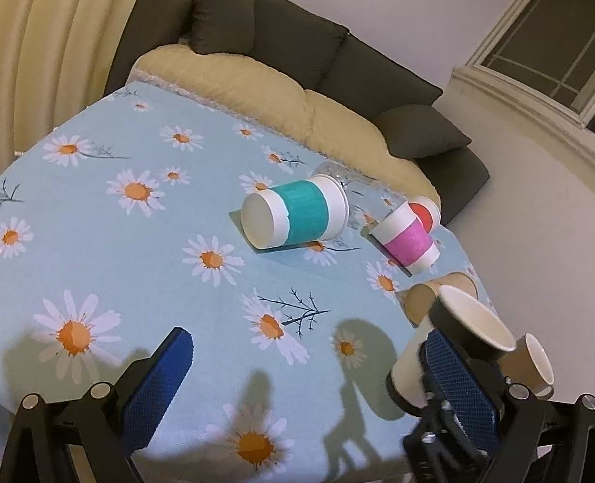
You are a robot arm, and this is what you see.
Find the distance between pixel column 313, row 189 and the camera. 0.287 m.
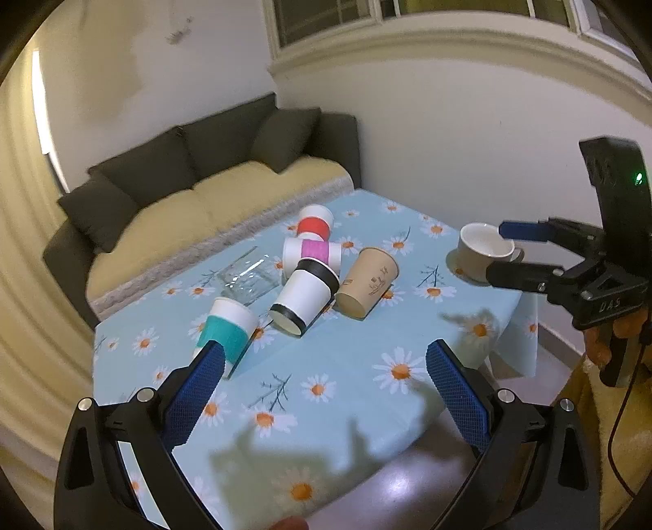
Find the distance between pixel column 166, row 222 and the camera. 0.802 m.
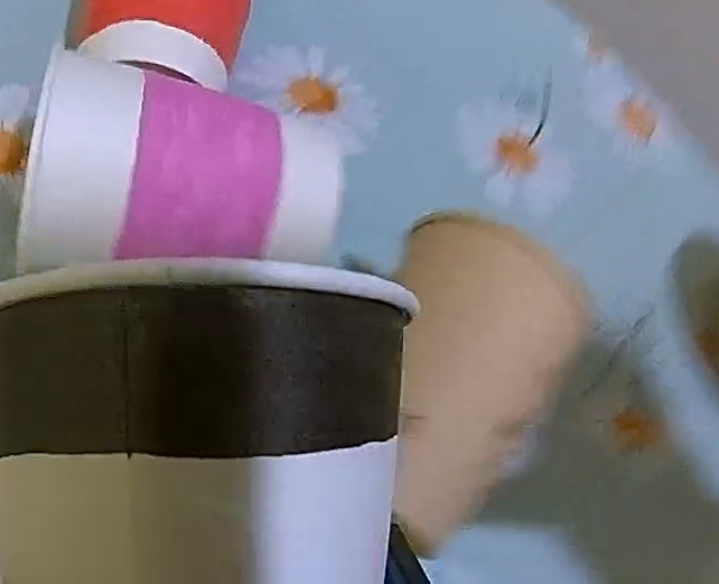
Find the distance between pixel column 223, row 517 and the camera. 0.076 m.
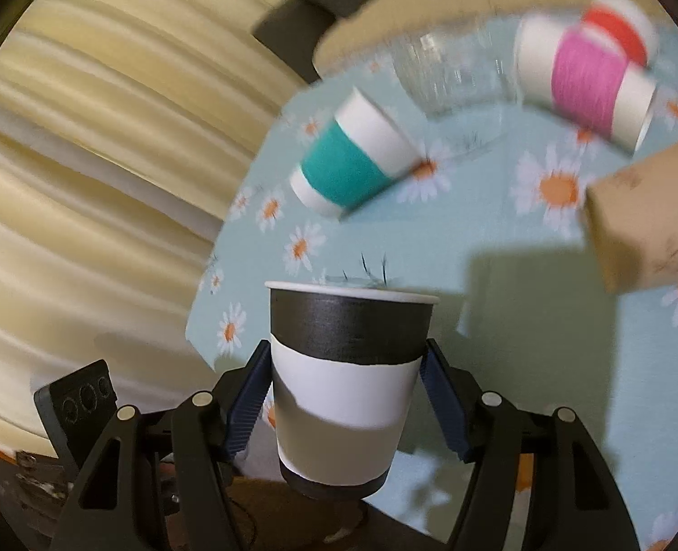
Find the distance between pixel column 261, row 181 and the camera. 0.398 m.
